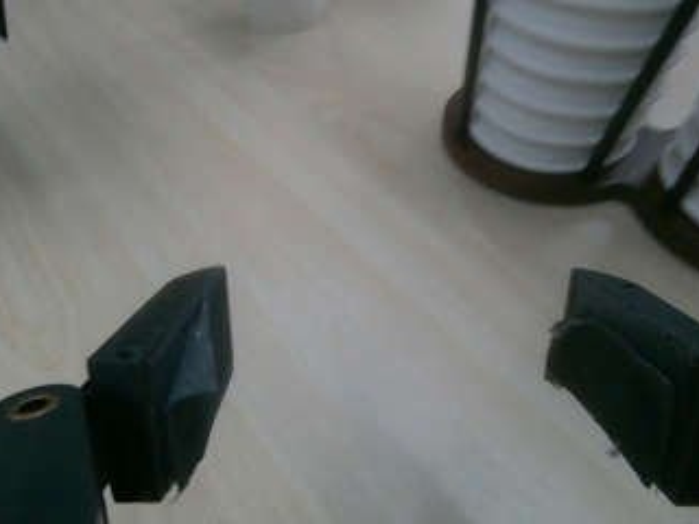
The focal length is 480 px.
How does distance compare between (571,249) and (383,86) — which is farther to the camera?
(383,86)

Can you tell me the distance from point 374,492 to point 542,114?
0.169m

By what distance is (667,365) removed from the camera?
7.1 cm

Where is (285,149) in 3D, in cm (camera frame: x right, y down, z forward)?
(-3.6, -6.3, 26.7)

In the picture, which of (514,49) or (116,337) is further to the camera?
(514,49)

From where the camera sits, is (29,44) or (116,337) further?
(29,44)

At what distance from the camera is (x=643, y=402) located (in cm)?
7.4

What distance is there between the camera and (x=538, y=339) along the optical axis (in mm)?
185

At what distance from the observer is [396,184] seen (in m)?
0.246

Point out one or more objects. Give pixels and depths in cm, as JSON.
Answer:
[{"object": "holder", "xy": [534, 184], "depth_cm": 22.4}]

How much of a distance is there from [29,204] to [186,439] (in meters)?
0.229

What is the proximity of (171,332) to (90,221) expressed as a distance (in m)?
0.195

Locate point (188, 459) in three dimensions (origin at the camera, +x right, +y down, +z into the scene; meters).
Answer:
(-0.025, 0.030, 0.073)

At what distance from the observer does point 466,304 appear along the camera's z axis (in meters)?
0.197

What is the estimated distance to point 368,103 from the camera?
0.295 m

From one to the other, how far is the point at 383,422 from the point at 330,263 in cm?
7.6

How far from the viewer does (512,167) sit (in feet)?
0.759

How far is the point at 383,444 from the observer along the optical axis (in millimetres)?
161
